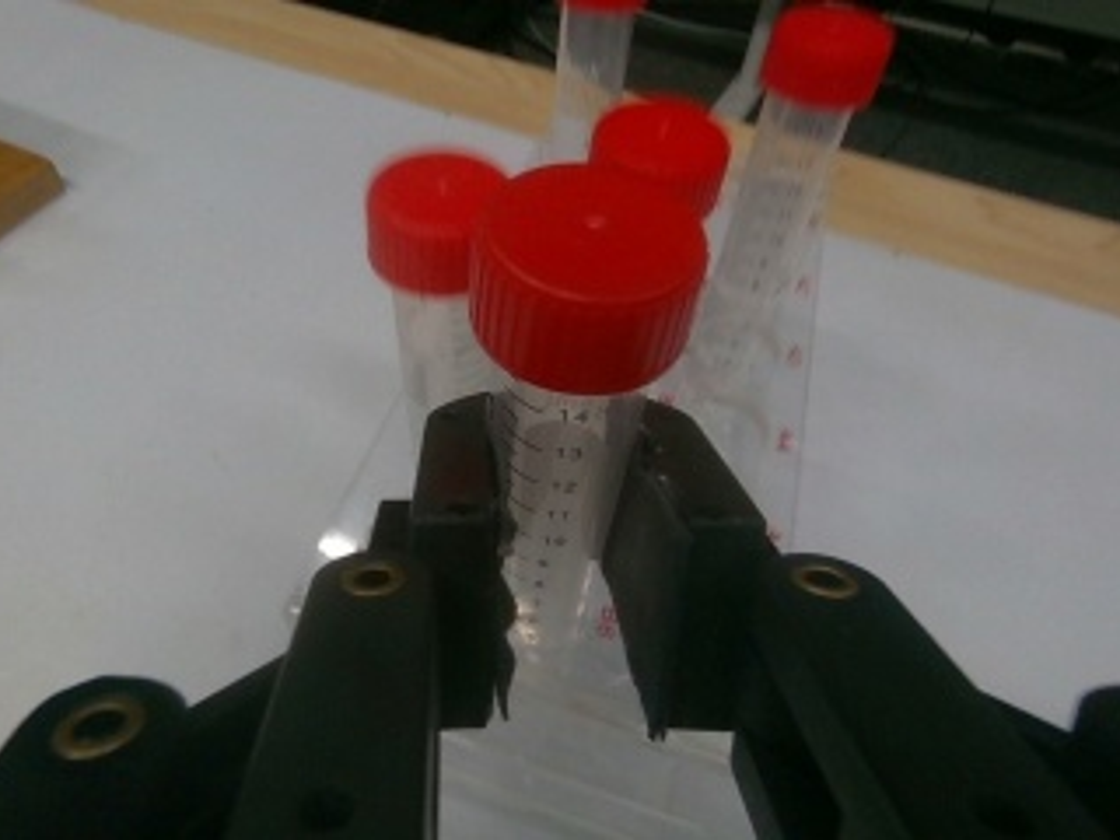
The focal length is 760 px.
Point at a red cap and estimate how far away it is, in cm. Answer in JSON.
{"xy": [589, 246], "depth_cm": 5.5}
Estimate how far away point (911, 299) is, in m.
0.28
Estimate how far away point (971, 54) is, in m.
1.69
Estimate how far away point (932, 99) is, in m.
1.56
